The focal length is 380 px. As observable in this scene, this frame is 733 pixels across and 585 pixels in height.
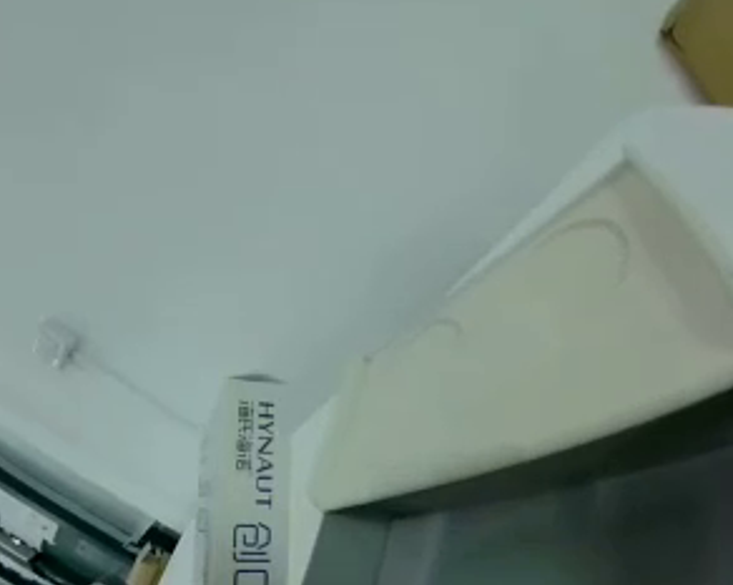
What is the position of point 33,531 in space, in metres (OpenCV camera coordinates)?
(-1.771, 1.206, 1.231)

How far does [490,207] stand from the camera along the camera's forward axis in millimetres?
612

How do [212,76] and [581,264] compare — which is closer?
[581,264]

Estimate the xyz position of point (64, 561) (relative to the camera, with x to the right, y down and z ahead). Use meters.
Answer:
(-1.700, 1.480, 1.323)

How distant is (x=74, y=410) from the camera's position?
683mm

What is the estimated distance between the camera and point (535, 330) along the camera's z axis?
184mm

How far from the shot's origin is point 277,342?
66.6cm

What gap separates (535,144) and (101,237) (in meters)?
0.70

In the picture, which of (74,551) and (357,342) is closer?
(357,342)

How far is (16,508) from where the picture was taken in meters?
1.17

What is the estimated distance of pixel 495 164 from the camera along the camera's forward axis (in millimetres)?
592

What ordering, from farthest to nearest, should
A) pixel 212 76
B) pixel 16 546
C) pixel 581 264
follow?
pixel 16 546
pixel 212 76
pixel 581 264

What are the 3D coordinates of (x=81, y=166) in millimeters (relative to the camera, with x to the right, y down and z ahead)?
(-446, -246, 538)

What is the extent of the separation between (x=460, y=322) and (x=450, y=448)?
91 millimetres

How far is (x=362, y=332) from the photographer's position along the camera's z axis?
668mm

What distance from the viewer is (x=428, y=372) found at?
0.24 meters

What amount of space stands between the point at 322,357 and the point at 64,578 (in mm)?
2344

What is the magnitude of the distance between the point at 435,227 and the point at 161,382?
1.908 ft

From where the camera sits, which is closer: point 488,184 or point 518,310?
point 518,310

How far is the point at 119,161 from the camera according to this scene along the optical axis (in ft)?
1.79

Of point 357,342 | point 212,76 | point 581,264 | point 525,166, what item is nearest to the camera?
point 581,264

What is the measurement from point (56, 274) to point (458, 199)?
0.71 metres

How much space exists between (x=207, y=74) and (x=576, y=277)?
55.6 centimetres
